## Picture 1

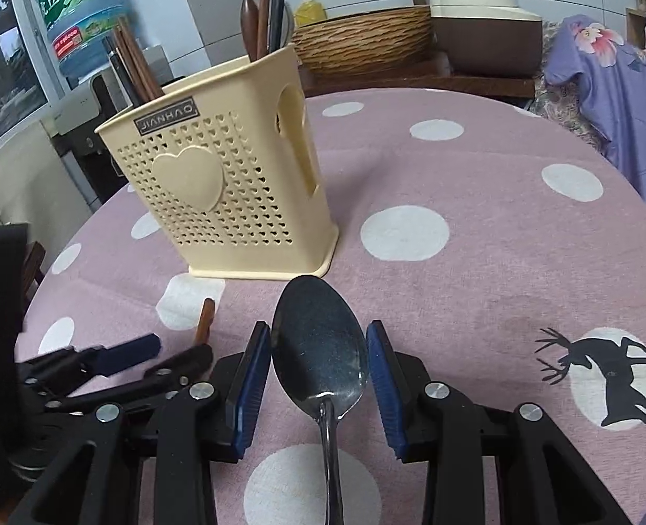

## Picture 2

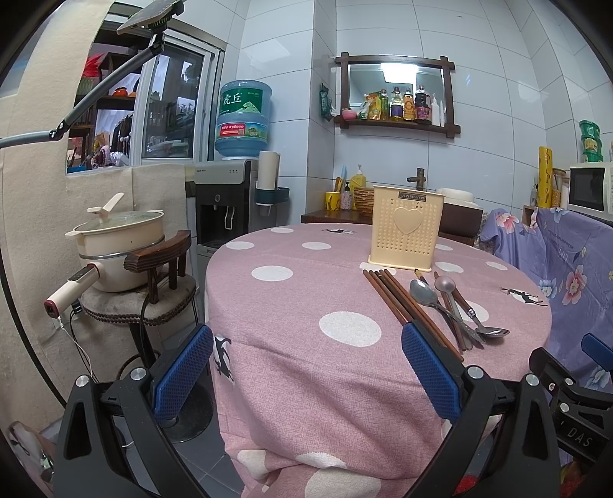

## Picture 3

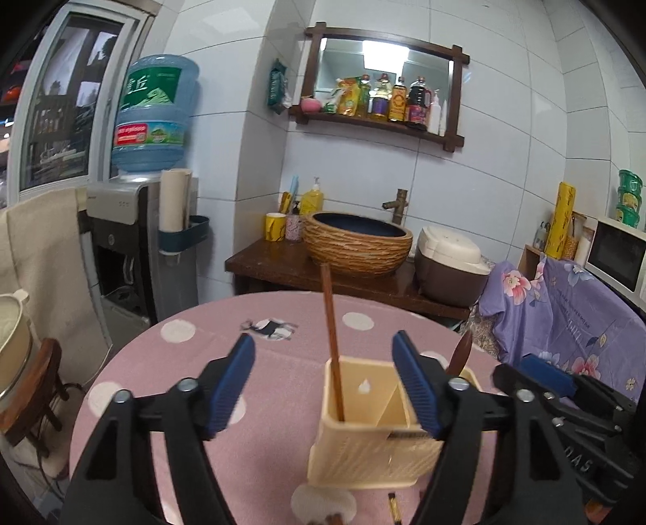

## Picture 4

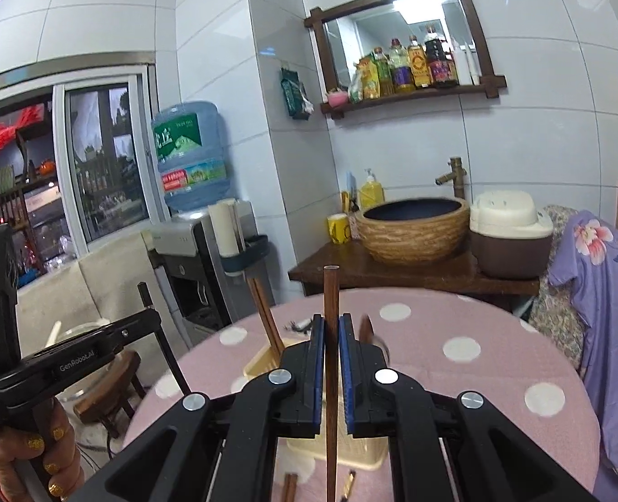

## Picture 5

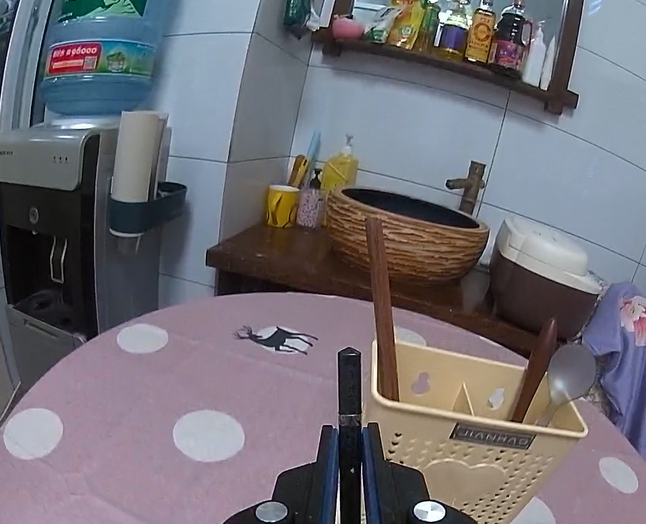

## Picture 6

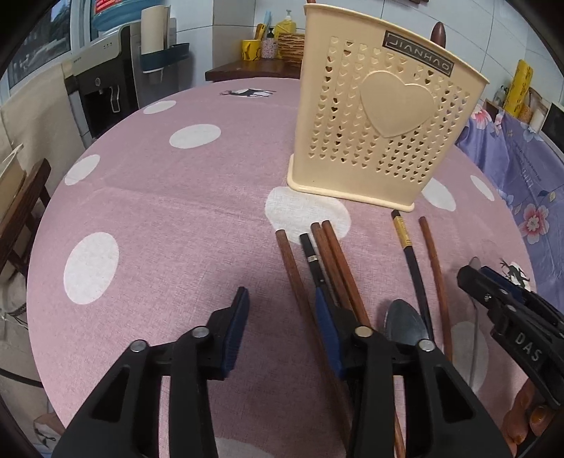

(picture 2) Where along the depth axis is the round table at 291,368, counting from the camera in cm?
20.0

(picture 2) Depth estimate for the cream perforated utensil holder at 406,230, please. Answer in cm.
41.5

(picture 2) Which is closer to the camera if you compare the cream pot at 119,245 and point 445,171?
cream pot at 119,245

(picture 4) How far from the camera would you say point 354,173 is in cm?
119.5

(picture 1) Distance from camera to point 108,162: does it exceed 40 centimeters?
Yes.

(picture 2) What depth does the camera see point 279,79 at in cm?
99.0

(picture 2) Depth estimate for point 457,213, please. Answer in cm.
78.6

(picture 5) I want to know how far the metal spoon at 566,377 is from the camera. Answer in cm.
22.2

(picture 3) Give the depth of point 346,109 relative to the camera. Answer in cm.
85.3

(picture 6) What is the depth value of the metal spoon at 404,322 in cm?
10.7

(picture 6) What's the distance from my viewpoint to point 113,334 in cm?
10.0

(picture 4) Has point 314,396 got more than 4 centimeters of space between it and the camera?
Yes.

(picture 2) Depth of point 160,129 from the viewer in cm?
84.3

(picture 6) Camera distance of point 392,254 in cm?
15.8

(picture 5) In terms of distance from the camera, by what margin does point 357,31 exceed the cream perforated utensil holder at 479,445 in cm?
77.8

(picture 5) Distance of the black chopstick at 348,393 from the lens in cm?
11.7

